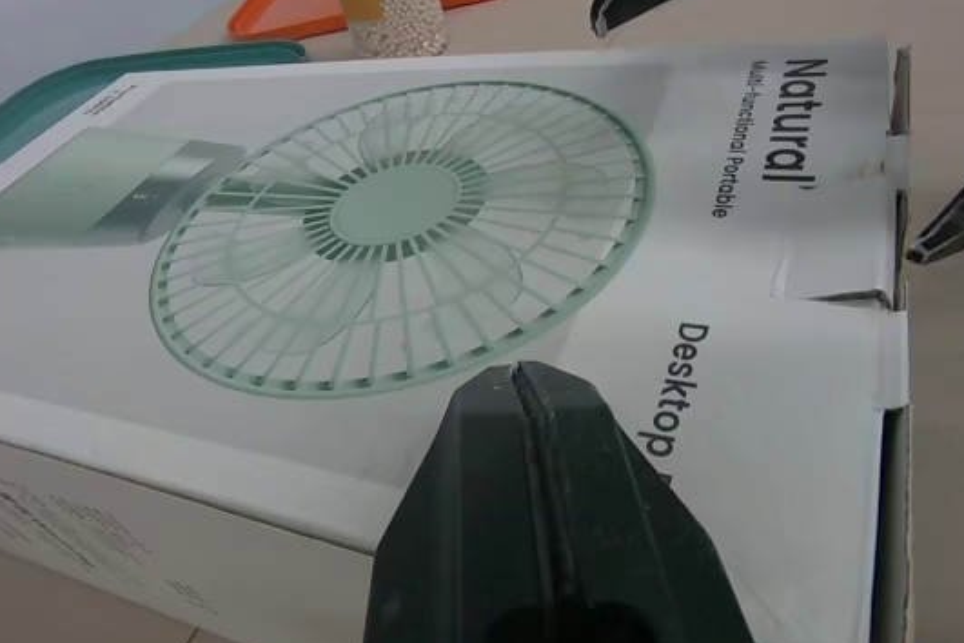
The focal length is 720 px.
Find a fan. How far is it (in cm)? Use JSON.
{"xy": [403, 238], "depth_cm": 14.9}
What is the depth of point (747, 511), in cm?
9.1
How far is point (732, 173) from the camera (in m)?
0.141
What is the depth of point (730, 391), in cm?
10.4
